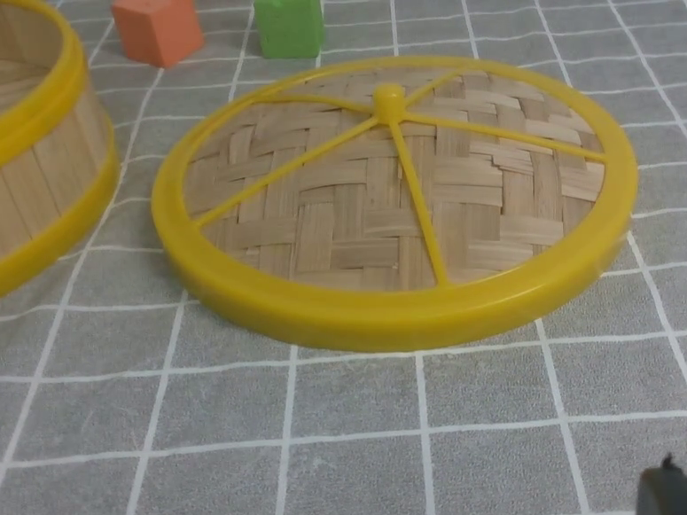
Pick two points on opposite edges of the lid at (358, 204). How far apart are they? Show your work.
Actual span ~ 21.3 cm
Edges: (152, 204), (634, 204)
Span in the image = 634 - 152 = 482 px
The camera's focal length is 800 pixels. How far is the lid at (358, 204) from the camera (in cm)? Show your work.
Distance from the camera = focal length * actual span / span in the image = 800 * 21.3 / 482 = 35.4 cm
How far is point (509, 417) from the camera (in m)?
0.285
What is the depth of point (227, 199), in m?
0.352
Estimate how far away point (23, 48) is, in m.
0.440
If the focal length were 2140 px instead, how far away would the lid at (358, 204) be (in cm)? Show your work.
Distance from the camera = focal length * actual span / span in the image = 2140 * 21.3 / 482 = 94.6 cm
